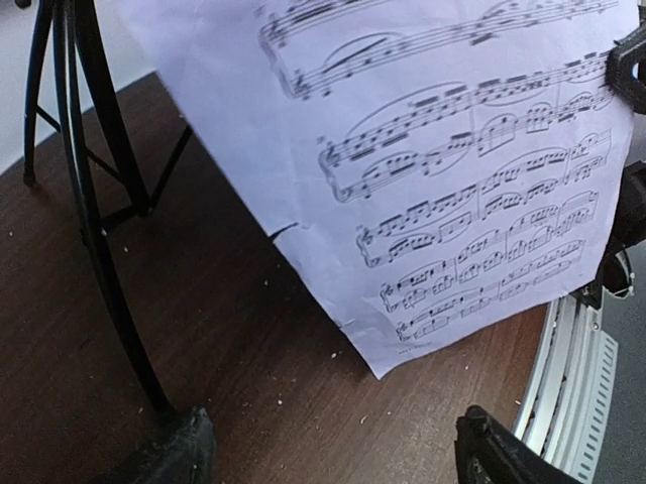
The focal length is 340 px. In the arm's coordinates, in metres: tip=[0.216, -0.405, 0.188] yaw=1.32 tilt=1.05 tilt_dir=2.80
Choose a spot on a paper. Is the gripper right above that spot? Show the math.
Paper: at (431, 146)
Going straight down, the gripper lands at: (301, 448)
Error right in the picture ≈ 0.031 m
Error up in the picture ≈ 0.092 m
Picture right, in the arm's axes = (cos(yaw), sin(yaw)) = (cos(1.32), sin(1.32)) = (0.248, 0.969)
Picture up, in the arm's axes = (-sin(yaw), cos(yaw)) = (-0.969, 0.248)
Move = error right × picture right + error up × picture up = 0.031 × (0.248, 0.969) + 0.092 × (-0.969, 0.248) = (-0.081, 0.053) m
Goal = tip + move = (0.216, -0.405) + (-0.081, 0.053) = (0.135, -0.352) m
Length of the move = √((-0.081)² + 0.053²) = 0.097 m
Lined up (within 0.02 m)? 0.097 ≥ 0.02, so no
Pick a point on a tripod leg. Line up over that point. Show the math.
Tripod leg: at (77, 156)
Going straight down, the gripper lands at: (301, 448)
Error right in the picture ≈ -0.142 m
Error up in the picture ≈ 0.114 m
Picture right, in the arm's axes = (cos(yaw), sin(yaw)) = (cos(1.32), sin(1.32)) = (0.248, 0.969)
Picture up, in the arm's axes = (-sin(yaw), cos(yaw)) = (-0.969, 0.248)
Move = error right × picture right + error up × picture up = -0.142 × (0.248, 0.969) + 0.114 × (-0.969, 0.248) = (-0.146, -0.109) m
Goal = tip + move = (0.216, -0.405) + (-0.146, -0.109) = (0.070, -0.514) m
Length of the move = √((-0.146)² + (-0.109)²) = 0.182 m
Already lined up (within 0.02 m)? 0.182 ≥ 0.02, so no
